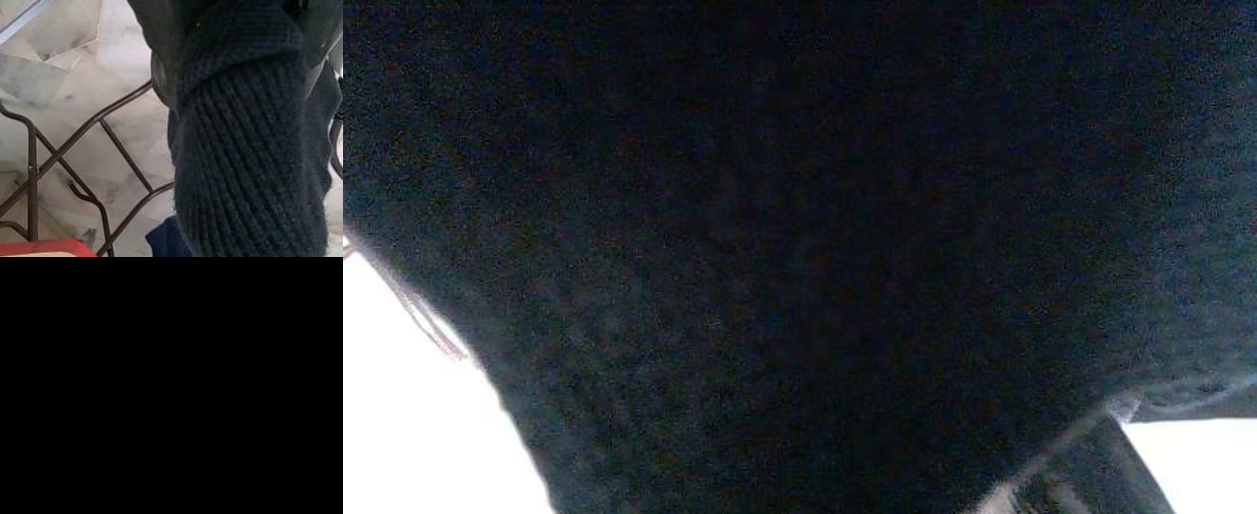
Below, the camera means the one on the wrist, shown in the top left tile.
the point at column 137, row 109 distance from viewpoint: 1.250 m
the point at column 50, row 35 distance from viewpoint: 1.078 m
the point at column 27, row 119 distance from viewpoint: 1.135 m
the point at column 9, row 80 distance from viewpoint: 1.213 m
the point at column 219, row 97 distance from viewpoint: 0.054 m
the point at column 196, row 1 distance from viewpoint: 0.062 m
